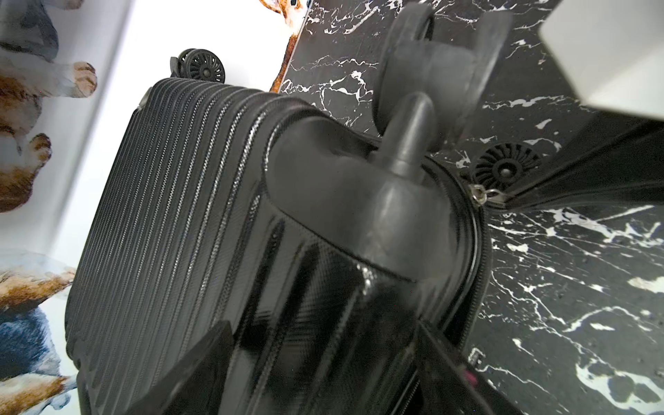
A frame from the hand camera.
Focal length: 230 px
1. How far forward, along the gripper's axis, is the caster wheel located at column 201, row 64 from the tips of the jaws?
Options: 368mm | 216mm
368mm
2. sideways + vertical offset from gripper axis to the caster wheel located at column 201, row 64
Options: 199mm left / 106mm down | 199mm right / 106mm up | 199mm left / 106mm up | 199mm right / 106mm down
199mm left / 106mm up
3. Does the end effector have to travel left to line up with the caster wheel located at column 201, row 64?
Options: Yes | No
Yes
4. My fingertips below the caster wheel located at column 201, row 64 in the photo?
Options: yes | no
yes
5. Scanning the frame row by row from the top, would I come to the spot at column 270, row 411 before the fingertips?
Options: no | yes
no
